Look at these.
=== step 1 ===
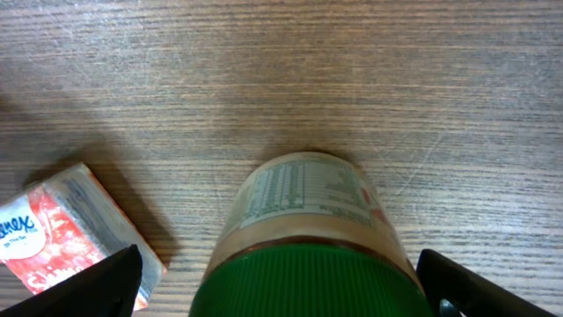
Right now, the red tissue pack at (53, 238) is 10.1 cm from the gripper tips.
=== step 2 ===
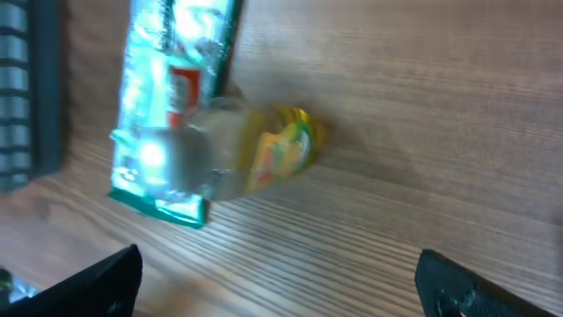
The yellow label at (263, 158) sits 16.6 cm from the camera.
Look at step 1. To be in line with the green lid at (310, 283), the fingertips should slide 0.7 cm right.
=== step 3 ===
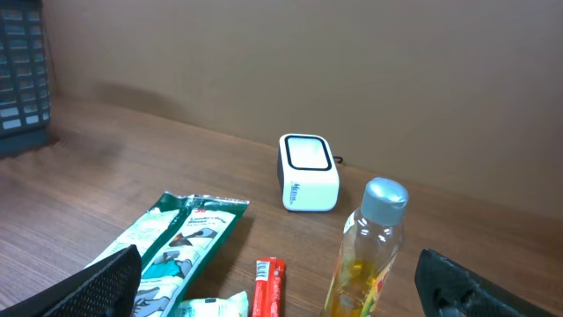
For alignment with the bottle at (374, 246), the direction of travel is right.
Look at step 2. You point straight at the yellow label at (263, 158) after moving 0.9 cm left and 0.2 cm up.
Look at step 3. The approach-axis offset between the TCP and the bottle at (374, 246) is 9.0 cm.
